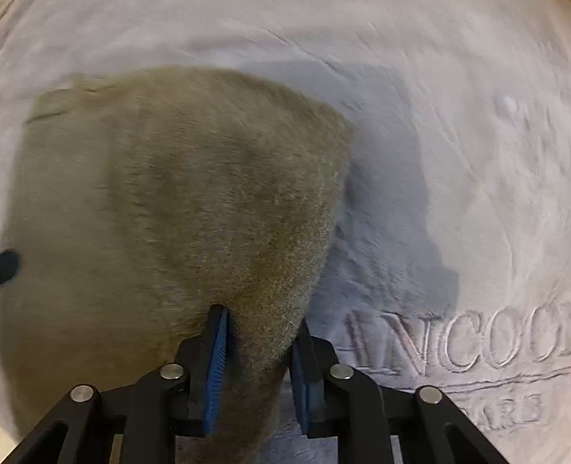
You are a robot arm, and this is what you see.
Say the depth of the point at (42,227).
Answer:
approximately 0.135 meters
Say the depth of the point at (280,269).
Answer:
approximately 0.105 meters
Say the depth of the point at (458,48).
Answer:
approximately 0.108 meters
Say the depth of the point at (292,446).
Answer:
approximately 0.102 meters
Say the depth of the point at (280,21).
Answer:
approximately 0.129 meters
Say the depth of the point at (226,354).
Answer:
approximately 0.104 meters
